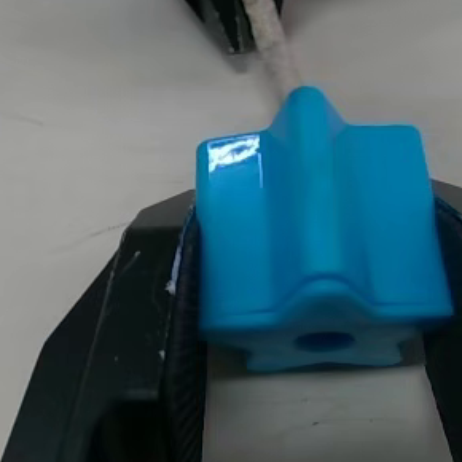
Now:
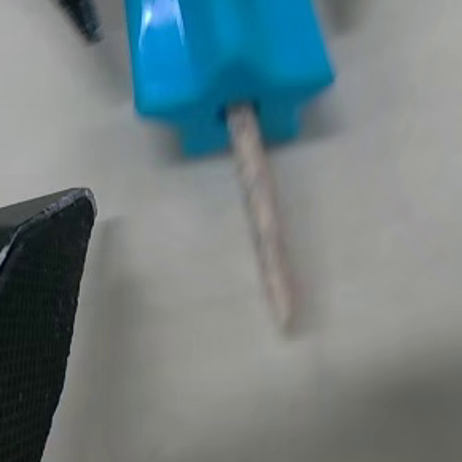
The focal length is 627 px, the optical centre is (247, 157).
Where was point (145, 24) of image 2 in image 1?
moved
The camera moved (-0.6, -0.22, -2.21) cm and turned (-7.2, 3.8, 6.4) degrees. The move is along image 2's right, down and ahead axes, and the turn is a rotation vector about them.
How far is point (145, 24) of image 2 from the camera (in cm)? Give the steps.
In image 1: it moved, so can't triangulate
Depth by eye ≈ 11.1 cm
